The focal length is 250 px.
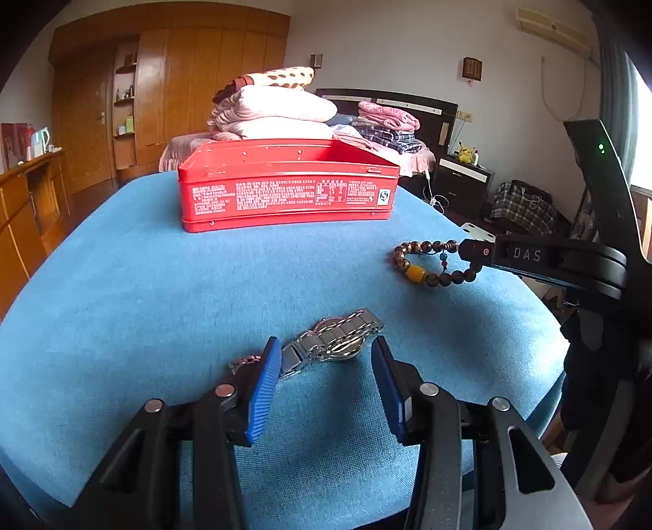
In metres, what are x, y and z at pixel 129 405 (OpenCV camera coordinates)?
(-0.102, 0.066, 0.087)

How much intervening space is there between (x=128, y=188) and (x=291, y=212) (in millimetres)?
383

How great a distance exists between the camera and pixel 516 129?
1.50 m

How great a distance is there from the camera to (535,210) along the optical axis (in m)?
1.48

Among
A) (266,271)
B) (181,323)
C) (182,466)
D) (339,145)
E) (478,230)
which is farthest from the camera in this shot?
(478,230)

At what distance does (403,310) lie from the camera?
168mm

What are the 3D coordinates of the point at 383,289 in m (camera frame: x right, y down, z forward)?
(0.043, 0.009, 0.186)

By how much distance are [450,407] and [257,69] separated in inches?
165.35

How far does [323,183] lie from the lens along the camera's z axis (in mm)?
243

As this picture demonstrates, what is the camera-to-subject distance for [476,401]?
0.367ft

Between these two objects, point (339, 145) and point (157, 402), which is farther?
point (339, 145)

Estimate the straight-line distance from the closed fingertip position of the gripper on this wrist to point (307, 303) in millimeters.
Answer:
41

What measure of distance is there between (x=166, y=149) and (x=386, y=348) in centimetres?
250.0

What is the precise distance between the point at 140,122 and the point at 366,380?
356.3cm

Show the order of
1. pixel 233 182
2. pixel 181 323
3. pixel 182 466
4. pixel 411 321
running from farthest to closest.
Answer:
pixel 233 182
pixel 411 321
pixel 181 323
pixel 182 466

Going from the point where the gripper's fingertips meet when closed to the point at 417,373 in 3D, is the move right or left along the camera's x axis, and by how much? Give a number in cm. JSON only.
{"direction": "right", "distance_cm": 3.5}

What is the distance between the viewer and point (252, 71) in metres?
2.62

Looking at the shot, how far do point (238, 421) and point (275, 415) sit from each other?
0.147 feet

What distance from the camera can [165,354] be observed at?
11.7 centimetres

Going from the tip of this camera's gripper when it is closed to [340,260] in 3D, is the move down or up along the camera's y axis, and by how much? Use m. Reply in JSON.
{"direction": "up", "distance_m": 0.049}

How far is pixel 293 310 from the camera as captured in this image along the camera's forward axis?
0.16 m

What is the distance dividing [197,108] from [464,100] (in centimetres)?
320.0

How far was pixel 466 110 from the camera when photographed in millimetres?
1743

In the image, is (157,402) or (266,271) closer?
(157,402)

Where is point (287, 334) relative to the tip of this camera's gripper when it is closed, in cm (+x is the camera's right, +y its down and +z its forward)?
(-2.3, -0.1, 1.3)

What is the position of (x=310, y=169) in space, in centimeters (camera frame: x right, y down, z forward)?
(-1.5, -10.6, 23.0)

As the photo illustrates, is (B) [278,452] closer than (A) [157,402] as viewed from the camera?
No
